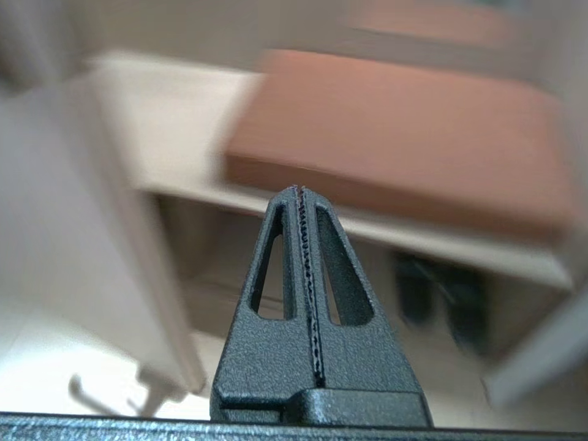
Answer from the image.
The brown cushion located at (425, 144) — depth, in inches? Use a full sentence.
From the viewpoint of this photo, the brown cushion located at (425, 144) is 31.5in away.
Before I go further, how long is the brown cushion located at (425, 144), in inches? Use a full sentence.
The object referred to as the brown cushion located at (425, 144) is roughly 25.7in long.
